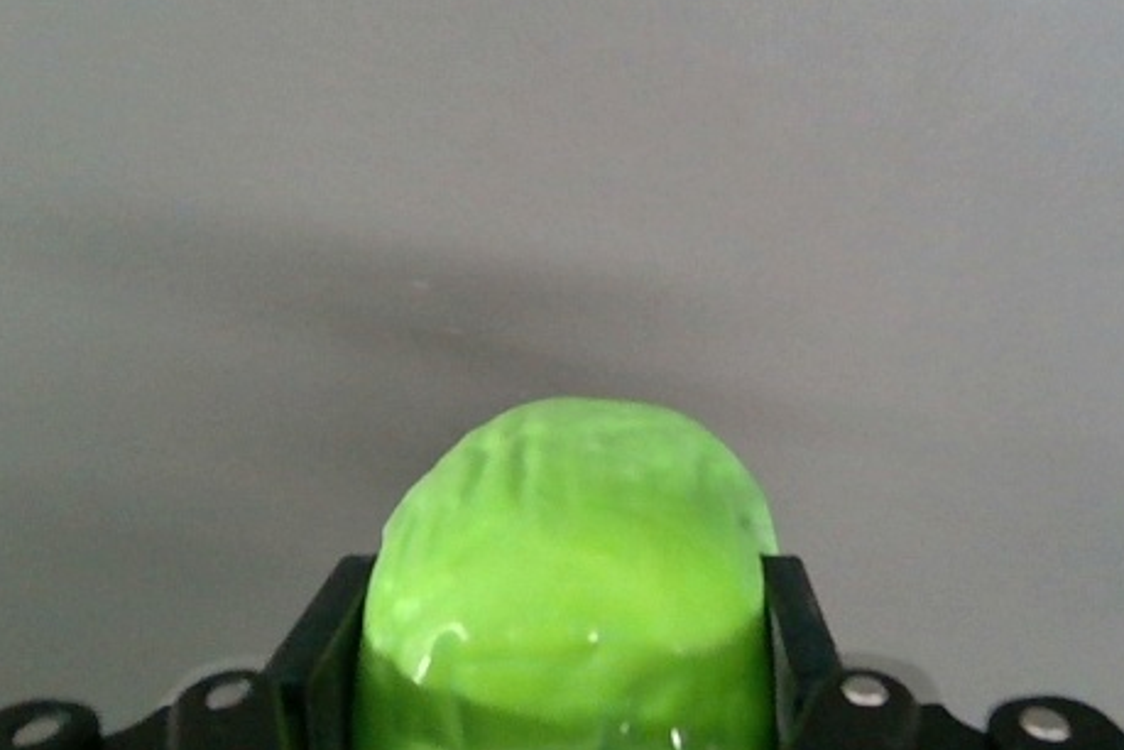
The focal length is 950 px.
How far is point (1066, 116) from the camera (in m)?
0.379
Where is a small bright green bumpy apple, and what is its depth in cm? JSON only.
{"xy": [566, 660], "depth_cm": 12.3}
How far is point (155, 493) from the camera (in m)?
0.443
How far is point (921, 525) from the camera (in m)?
0.424
